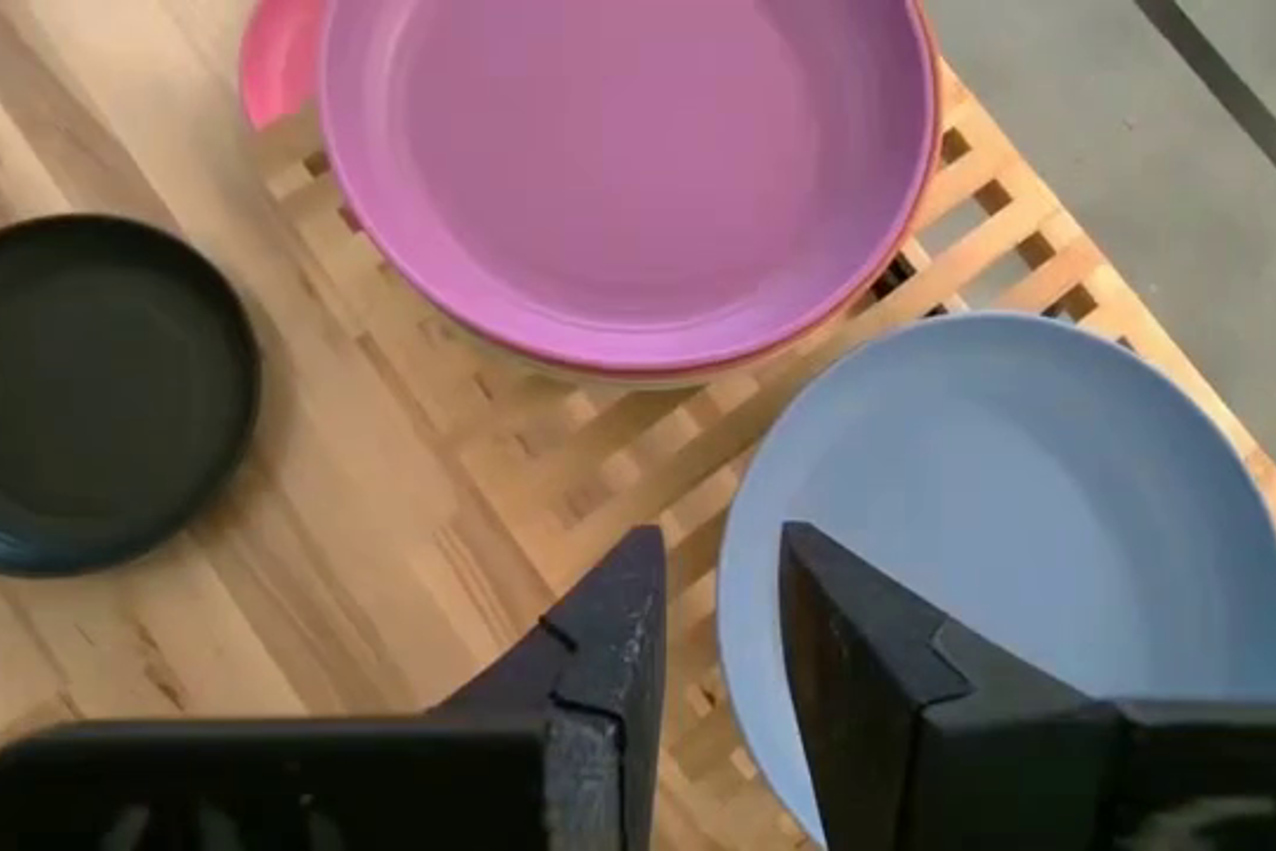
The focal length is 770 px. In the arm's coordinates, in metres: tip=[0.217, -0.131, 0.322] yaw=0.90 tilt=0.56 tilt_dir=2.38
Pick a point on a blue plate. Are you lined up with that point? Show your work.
Blue plate: pixel (988, 450)
Going straight down, the gripper lands at: (639, 577)
Gap right in the image: about 0.116 m
Gap up in the image: about 0.044 m
Image right, in the arm's axes = (cos(yaw), sin(yaw)) = (cos(0.90), sin(0.90)) = (0.622, 0.783)
Image up, in the arm's axes = (-sin(yaw), cos(yaw)) = (-0.783, 0.622)
Move = gap right * image right + gap up * image up = 0.116 * (0.622, 0.783) + 0.044 * (-0.783, 0.622) = (0.038, 0.118) m
New position = tip + move = (0.217, -0.131) + (0.038, 0.118) = (0.255, -0.013) m
Distance to move = sqrt(0.038^2 + 0.118^2) = 0.124 m
Lined up (within 0.02 m)? 0.124 >= 0.02, so no
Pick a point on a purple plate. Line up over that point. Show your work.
Purple plate: pixel (632, 169)
Going straight down, the gripper lands at: (639, 577)
Gap right in the image: about -0.012 m
Gap up in the image: about 0.133 m
Image right, in the arm's axes = (cos(yaw), sin(yaw)) = (cos(0.90), sin(0.90)) = (0.622, 0.783)
Image up, in the arm's axes = (-sin(yaw), cos(yaw)) = (-0.783, 0.622)
Move = gap right * image right + gap up * image up = -0.012 * (0.622, 0.783) + 0.133 * (-0.783, 0.622) = (-0.112, 0.073) m
New position = tip + move = (0.217, -0.131) + (-0.112, 0.073) = (0.105, -0.058) m
Distance to move = sqrt((-0.112)^2 + 0.073^2) = 0.134 m
Lined up before the move (within 0.02 m)? 0.134 >= 0.02, so no
